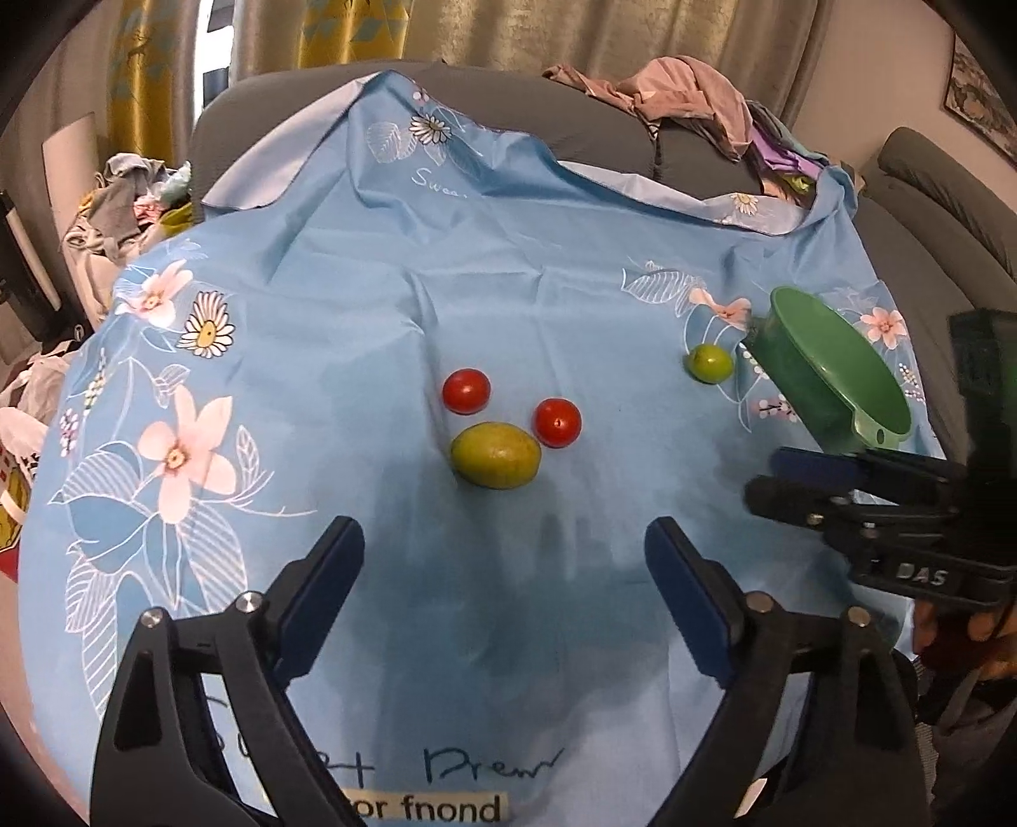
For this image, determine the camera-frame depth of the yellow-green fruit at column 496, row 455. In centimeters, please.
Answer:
It's 19.0 cm away.
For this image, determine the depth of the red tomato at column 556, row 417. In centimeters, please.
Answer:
It's 22.4 cm away.
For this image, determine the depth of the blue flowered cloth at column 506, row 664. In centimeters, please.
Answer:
It's 14.3 cm away.
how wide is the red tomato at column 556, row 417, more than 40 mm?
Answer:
no
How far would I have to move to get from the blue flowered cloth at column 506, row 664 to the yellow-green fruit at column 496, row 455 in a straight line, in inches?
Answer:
Roughly 3.9 in in a straight line.
